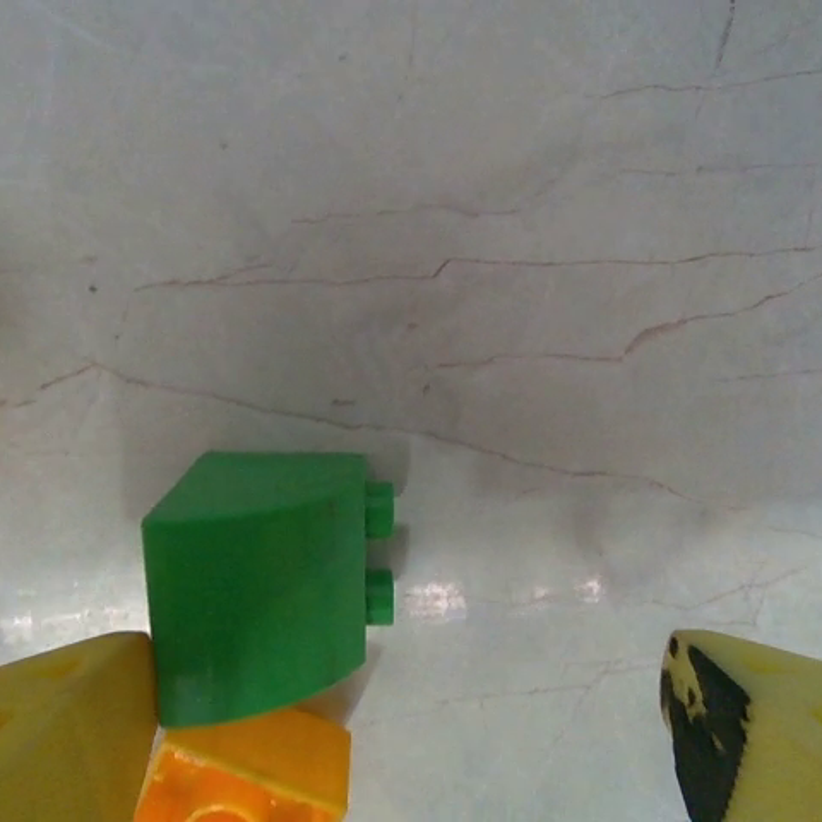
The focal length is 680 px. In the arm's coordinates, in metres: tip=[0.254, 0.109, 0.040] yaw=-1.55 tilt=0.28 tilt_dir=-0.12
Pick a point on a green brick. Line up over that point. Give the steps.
Green brick: at (262, 583)
Spot straight below the gripper: (404, 598)
Offset right in the picture ≈ -0.019 m
Offset up in the picture ≈ 0.013 m
Picture right, in the arm's axes = (cos(yaw), sin(yaw)) = (cos(-1.55), sin(-1.55)) = (0.021, -1.000)
Picture up, in the arm's axes = (-sin(yaw), cos(yaw)) = (1.000, 0.021)
Move = offset right × picture right + offset up × picture up = -0.019 × (0.021, -1.000) + 0.013 × (1.000, 0.021) = (0.013, 0.019) m
Goal = tip + move = (0.254, 0.109) + (0.013, 0.019) = (0.267, 0.128) m
Distance to move = √(0.013² + 0.019²) = 0.023 m
Lined up before moving (within 0.02 m)? 0.023 ≥ 0.02, so no
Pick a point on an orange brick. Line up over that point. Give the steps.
Orange brick: at (245, 771)
Spot straight below the gripper: (404, 598)
Offset right in the picture ≈ -0.025 m
Offset up in the picture ≈ -0.022 m
Picture right, in the arm's axes = (cos(yaw), sin(yaw)) = (cos(-1.55), sin(-1.55)) = (0.021, -1.000)
Picture up, in the arm's axes = (-sin(yaw), cos(yaw)) = (1.000, 0.021)
Move = offset right × picture right + offset up × picture up = -0.025 × (0.021, -1.000) + (-0.022) × (1.000, 0.021) = (-0.023, 0.025) m
Goal = tip + move = (0.254, 0.109) + (-0.023, 0.025) = (0.231, 0.134) m
Distance to move = √((-0.023)² + 0.025²) = 0.034 m
Lined up before moving (within 0.02 m)? 0.034 ≥ 0.02, so no
